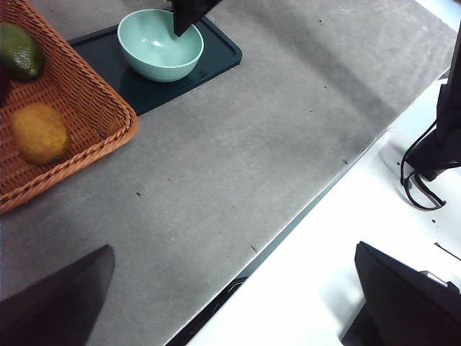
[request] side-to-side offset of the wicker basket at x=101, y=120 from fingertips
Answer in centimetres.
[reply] 17.0 cm to the left.
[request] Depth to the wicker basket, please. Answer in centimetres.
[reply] About 41.4 cm.
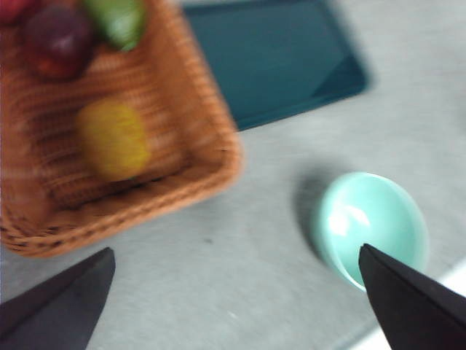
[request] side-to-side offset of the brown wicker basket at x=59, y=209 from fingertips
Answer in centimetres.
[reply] 15.3 cm to the left.
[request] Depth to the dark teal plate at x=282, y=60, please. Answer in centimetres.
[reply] About 42.1 cm.
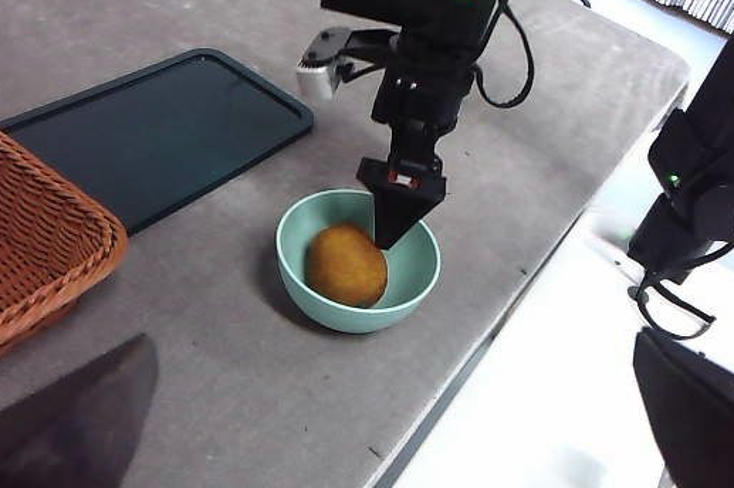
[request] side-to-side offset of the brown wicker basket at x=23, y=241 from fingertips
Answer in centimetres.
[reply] 26.0 cm to the left.
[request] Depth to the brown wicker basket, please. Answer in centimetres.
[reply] About 44.7 cm.
